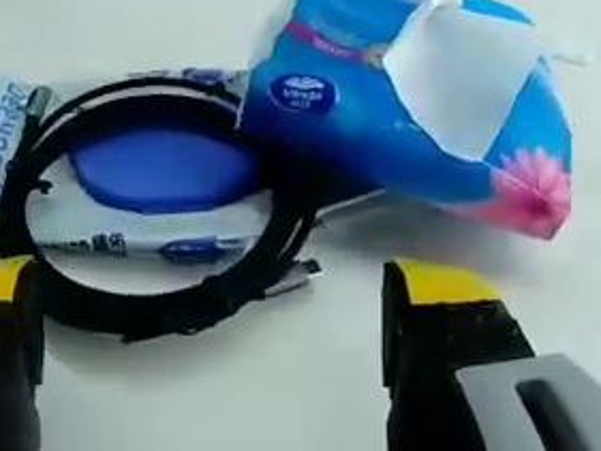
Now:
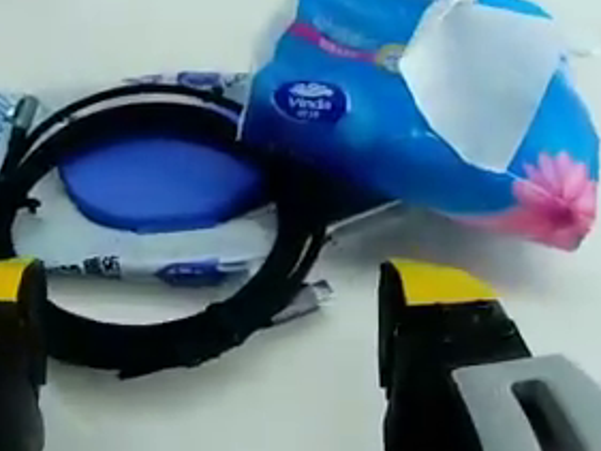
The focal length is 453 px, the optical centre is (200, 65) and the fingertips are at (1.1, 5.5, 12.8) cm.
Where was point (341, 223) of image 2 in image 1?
[330, 208]
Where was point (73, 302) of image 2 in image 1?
[81, 274]
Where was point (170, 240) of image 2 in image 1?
[171, 220]
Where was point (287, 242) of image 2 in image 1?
[280, 224]
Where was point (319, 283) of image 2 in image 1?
[309, 261]
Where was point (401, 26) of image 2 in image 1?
[388, 28]
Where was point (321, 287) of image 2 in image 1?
[311, 265]
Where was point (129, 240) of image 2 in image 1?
[134, 219]
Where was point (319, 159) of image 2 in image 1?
[312, 148]
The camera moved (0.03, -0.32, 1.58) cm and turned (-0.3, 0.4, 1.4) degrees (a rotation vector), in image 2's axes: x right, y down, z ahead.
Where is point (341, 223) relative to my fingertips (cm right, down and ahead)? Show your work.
Match in image 1: (330, 208)
Lens distortion: too large to triangulate
Estimated depth: about 15.1 cm
Right of the camera: about 5.1 cm
Down from the camera: about 5.7 cm
Offset = (right, down, depth) - fingertips = (5.1, 5.7, 15.1) - (1.1, 5.5, 12.8) = (4.0, 0.2, 2.3) cm
Between the fingers? no
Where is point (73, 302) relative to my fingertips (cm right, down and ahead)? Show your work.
Match in image 1: (81, 274)
Lens distortion: too large to triangulate
Estimated depth: about 14.9 cm
Right of the camera: about -4.8 cm
Down from the camera: about 9.0 cm
Offset = (right, down, depth) - fingertips = (-4.8, 9.0, 14.9) - (1.1, 5.5, 12.8) = (-5.9, 3.5, 2.1) cm
Between the fingers? no
